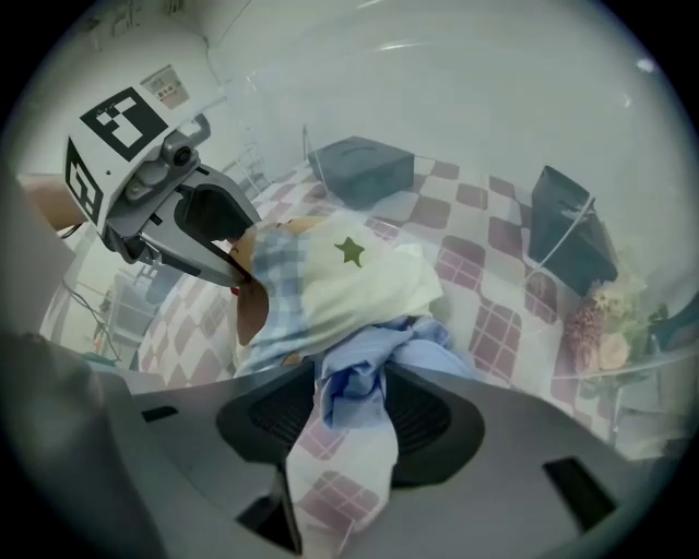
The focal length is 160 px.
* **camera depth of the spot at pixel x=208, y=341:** 23.6 cm.
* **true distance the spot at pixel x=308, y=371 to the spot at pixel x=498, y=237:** 31.4 cm.
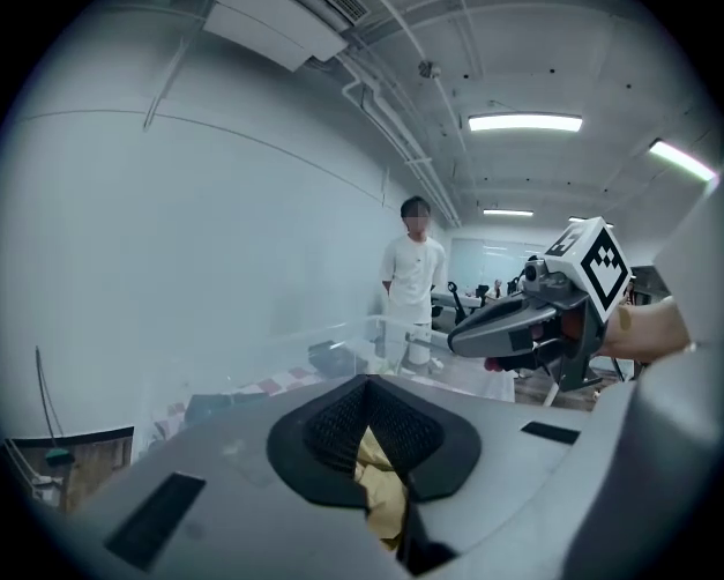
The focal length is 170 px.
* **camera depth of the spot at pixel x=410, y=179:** 286.0 cm.
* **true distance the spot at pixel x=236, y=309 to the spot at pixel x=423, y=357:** 122.4 cm.
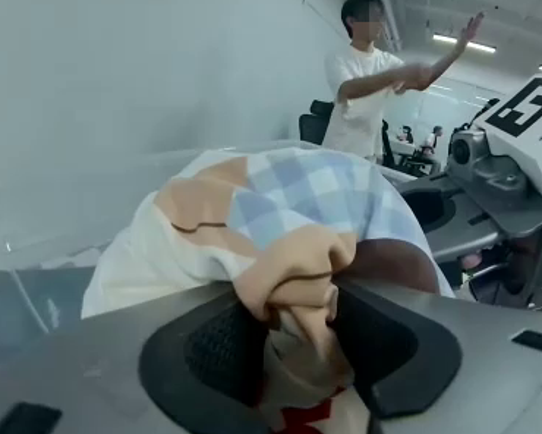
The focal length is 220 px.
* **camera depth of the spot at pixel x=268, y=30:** 138.5 cm.
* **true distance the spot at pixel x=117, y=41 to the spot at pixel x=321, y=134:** 162.6 cm.
